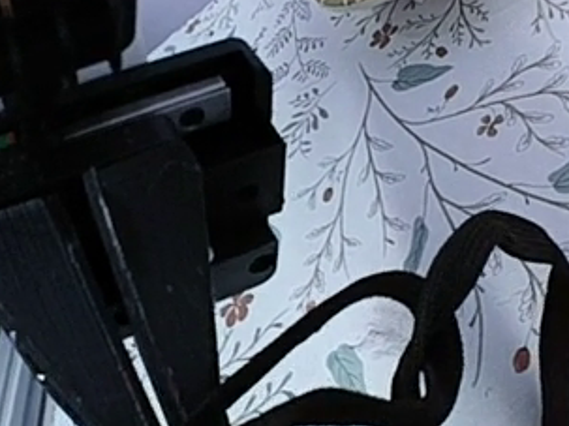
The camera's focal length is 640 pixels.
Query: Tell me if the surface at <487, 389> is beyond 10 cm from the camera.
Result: yes
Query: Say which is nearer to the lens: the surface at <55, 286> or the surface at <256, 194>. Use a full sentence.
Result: Between the surface at <55, 286> and the surface at <256, 194>, the one that comes first in depth is the surface at <55, 286>.
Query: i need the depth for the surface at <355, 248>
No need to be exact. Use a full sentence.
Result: The camera is separated from the surface at <355, 248> by 26 cm.
